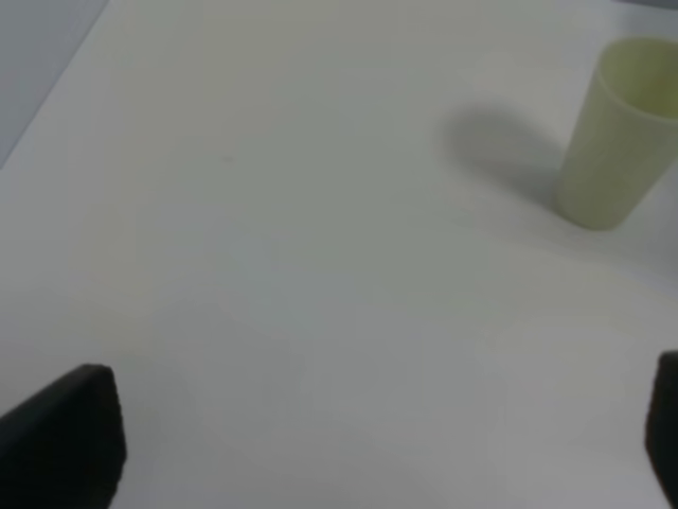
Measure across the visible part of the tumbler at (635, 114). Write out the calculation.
Physical span ≈ 12.9 cm
Opposite edges: (595, 230), (662, 40)
Span in the image = √((662 − 595)² + (230 − 40)²) = 201 px
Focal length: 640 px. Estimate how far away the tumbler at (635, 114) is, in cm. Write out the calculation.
Distance = focal length × physical span ÷ span in the image = 640 × 12.9 ÷ 201 = 41.1 cm
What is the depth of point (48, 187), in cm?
46.6
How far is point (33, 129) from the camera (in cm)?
50.6
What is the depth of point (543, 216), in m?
0.464
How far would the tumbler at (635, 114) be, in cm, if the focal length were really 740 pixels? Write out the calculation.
Distance = focal length × physical span ÷ span in the image = 740 × 12.9 ÷ 201 = 47.5 cm
